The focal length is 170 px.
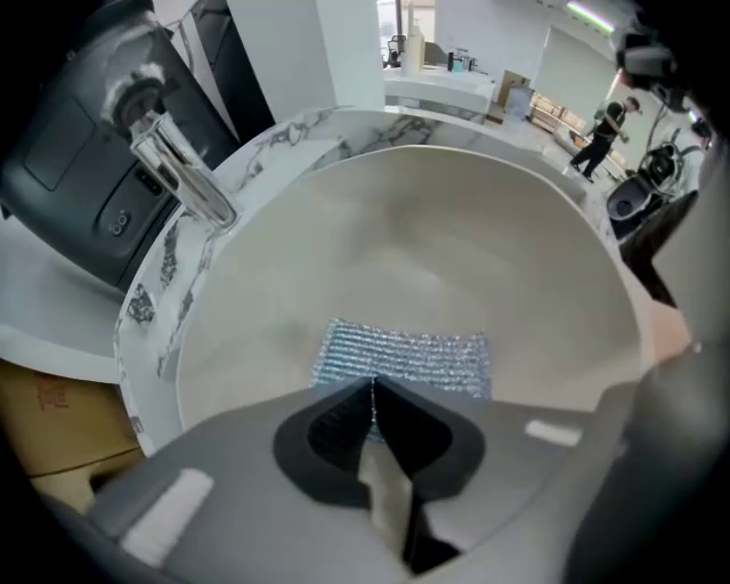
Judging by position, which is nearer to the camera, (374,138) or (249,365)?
(249,365)

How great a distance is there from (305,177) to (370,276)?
0.132m

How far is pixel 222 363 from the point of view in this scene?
0.118 metres

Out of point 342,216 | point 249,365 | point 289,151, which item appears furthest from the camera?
point 289,151

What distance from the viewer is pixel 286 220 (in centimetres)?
16.6

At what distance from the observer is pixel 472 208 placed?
5.15 inches

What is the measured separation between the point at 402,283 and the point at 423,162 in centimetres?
12.5

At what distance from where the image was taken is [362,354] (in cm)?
13.7

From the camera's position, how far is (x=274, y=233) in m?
0.164

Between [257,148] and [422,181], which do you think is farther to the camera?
[257,148]

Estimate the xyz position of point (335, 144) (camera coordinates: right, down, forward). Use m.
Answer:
(-0.047, -0.212, 0.200)

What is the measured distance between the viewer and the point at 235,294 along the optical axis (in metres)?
0.146

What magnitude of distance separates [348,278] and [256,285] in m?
0.101

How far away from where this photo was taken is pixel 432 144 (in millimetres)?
163

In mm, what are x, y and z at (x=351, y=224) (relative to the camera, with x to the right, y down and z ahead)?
(-19, -76, 186)

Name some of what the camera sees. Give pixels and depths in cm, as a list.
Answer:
- pan (456, 229): 15.0 cm

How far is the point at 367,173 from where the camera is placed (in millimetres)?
155

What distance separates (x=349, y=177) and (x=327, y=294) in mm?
130
